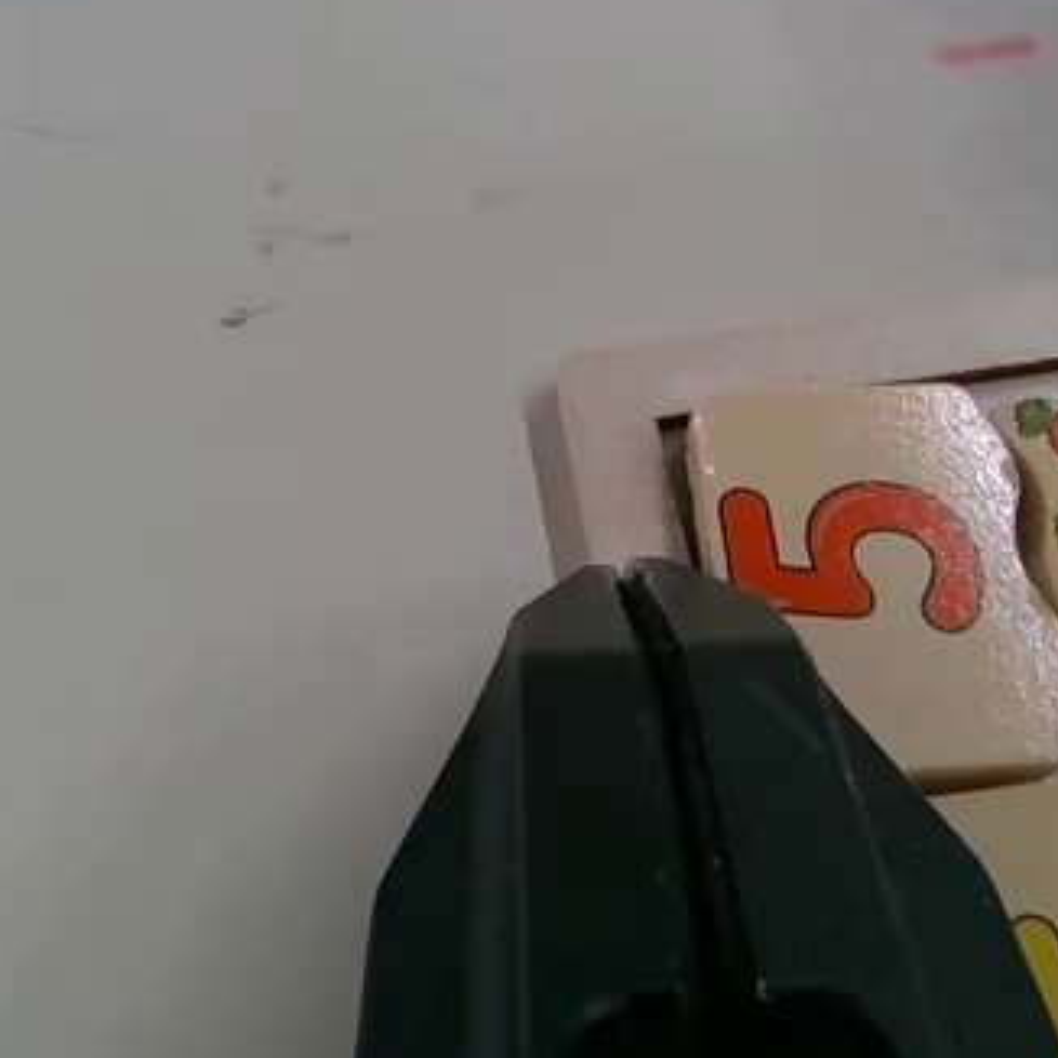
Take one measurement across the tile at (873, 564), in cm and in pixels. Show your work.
Actual size ≈ 3.7 cm
Edge pixels: (819, 395), (944, 784)
Apparent size = √((944 - 819)² + (784 - 395)²) = 409 px
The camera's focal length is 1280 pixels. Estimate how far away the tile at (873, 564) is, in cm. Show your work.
Distance = focal length × actual size / apparent size = 1280 × 3.7 / 409 = 11.6 cm
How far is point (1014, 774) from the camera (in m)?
0.101
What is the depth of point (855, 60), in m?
0.142
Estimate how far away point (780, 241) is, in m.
0.130
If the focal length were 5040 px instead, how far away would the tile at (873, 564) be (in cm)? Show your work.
Distance = focal length × actual size / apparent size = 5040 × 3.7 / 409 = 45.6 cm
